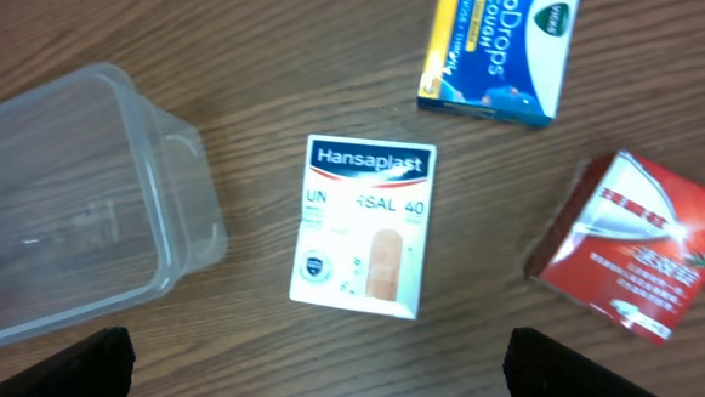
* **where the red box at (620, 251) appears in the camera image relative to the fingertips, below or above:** above
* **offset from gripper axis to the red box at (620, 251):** 170 mm right, then 42 mm down
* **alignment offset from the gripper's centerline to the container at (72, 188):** 206 mm left, then 53 mm down
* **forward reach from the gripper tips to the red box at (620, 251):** 116 mm
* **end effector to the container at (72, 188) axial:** 234 mm
